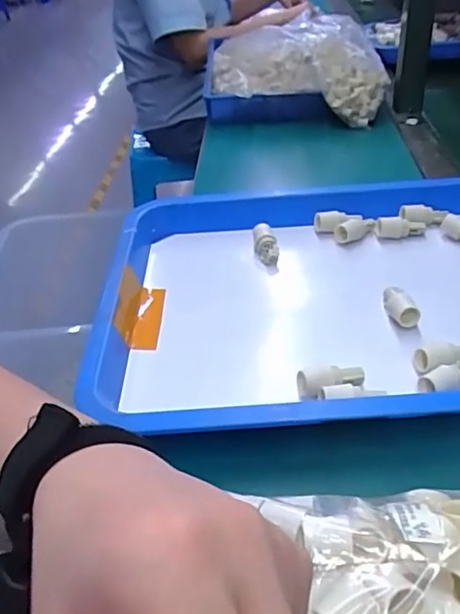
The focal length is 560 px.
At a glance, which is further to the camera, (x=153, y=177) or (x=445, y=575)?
(x=153, y=177)

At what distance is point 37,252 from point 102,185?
42.87 inches

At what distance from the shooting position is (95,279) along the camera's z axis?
157.0cm

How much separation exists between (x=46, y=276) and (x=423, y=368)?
53.06 inches

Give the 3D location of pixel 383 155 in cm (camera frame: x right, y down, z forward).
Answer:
(24.2, -23.8, 87.4)

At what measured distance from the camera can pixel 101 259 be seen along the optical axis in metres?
1.555

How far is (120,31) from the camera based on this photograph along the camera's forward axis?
56.08 inches

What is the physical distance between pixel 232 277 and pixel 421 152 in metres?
0.389

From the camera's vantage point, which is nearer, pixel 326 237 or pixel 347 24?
pixel 326 237

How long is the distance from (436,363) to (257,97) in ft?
2.090

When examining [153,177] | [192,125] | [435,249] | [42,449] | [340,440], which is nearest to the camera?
[42,449]

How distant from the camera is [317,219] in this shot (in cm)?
62.0

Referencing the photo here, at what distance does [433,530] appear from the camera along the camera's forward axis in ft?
0.838

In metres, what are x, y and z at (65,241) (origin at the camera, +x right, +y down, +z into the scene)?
(-0.451, -0.180, 1.572)

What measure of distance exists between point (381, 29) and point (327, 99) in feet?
1.728

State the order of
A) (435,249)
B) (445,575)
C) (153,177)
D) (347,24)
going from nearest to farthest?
1. (445,575)
2. (435,249)
3. (347,24)
4. (153,177)

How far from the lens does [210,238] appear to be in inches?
25.02

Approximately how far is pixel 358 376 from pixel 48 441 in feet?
0.880

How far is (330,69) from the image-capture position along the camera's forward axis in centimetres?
88.7

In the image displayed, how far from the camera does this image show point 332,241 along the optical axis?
2.004 feet

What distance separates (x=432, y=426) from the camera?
1.334ft

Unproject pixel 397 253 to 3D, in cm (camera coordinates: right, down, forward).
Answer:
(18.1, -5.8, 59.8)
